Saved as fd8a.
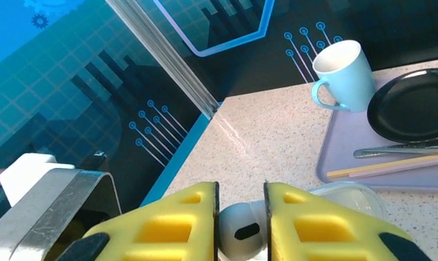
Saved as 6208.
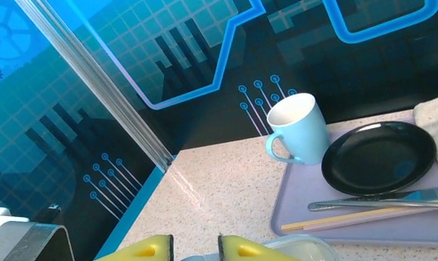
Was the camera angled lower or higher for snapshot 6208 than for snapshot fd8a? Higher.
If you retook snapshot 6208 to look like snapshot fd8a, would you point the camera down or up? Down.
